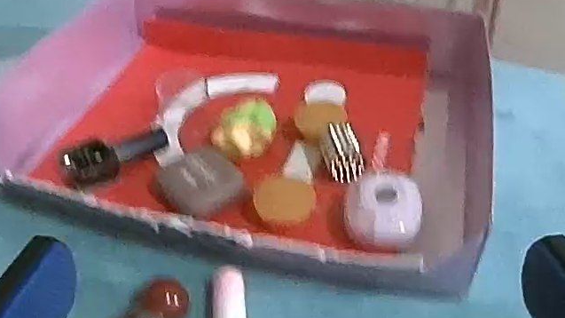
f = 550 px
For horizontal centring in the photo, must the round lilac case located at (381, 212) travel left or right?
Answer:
left
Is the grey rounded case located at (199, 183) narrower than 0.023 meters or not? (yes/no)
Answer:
no
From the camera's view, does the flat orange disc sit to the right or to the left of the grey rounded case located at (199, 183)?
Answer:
right
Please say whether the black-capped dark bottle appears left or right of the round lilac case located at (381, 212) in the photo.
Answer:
left
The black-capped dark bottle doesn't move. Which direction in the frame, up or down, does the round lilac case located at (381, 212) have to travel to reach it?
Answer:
up
